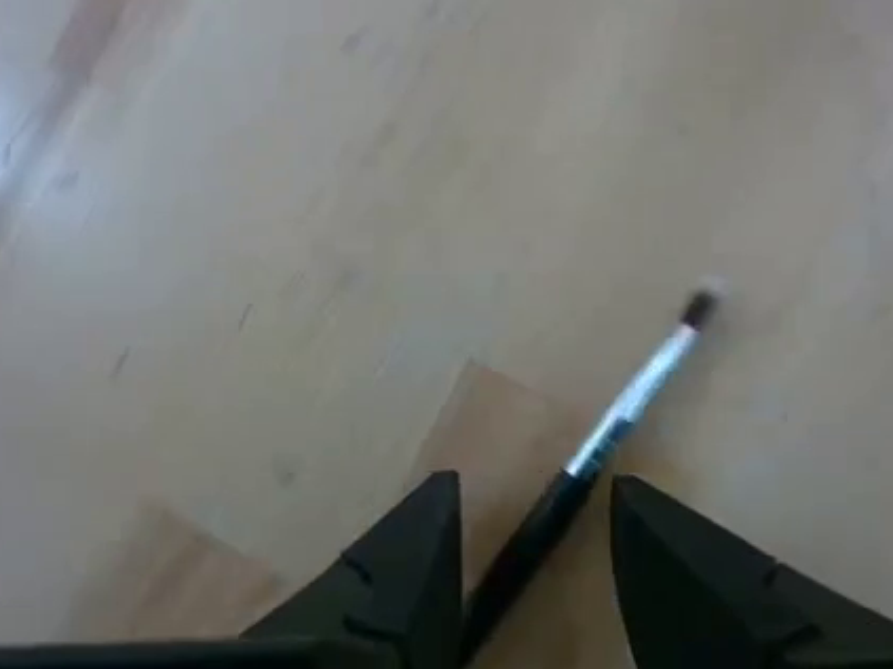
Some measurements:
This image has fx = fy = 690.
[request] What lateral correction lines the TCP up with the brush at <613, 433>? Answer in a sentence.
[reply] I need to move sideways to line up with the brush at <613, 433>, and the move is 1.1cm to the right.
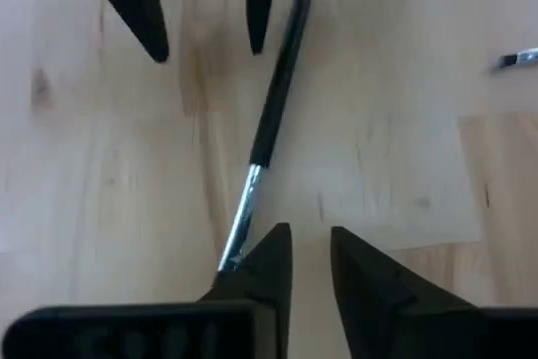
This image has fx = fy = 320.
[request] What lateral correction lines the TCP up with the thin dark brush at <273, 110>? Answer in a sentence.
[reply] I need to move sideways to line up with the thin dark brush at <273, 110>, and the move is 1.5cm to the left.
